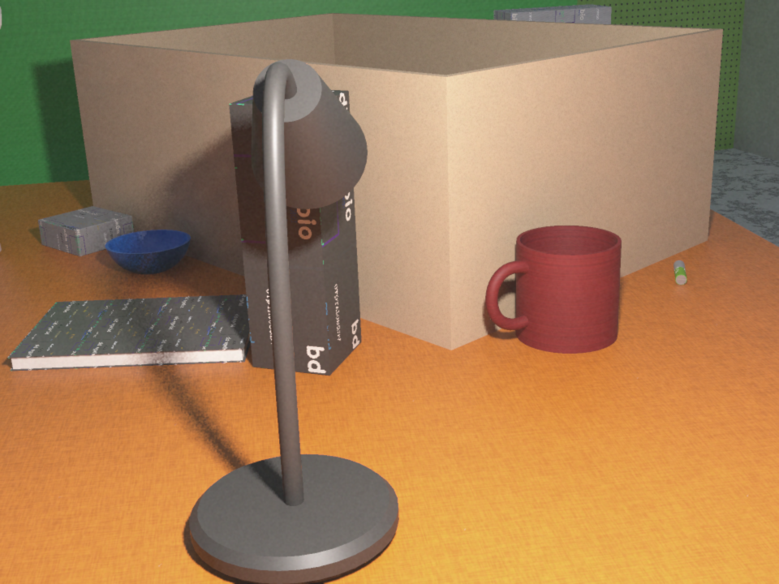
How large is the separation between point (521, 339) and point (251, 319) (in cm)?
22.1

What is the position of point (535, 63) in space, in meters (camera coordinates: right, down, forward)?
(0.118, -0.185, 0.808)

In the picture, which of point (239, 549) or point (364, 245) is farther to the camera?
point (364, 245)

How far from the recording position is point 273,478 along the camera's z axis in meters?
0.596

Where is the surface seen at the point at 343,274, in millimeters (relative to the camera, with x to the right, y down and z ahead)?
(-36, -14, 786)

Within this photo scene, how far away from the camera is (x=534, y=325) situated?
806 mm

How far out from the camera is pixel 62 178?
1.592 meters

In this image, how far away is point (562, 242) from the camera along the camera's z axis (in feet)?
2.799

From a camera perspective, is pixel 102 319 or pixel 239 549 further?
pixel 102 319

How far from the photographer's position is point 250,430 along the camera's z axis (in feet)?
2.283

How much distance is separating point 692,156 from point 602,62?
19.5 centimetres

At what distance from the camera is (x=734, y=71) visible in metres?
5.286

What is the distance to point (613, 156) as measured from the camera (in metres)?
0.914

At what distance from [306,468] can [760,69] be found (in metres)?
5.089

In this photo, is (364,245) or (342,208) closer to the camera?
(342,208)

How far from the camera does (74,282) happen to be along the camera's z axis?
101.6 cm

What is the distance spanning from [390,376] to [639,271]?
336 millimetres

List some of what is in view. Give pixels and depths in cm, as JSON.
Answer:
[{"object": "book", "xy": [137, 333], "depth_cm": 84.3}, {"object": "box", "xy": [83, 229], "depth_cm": 109.7}]
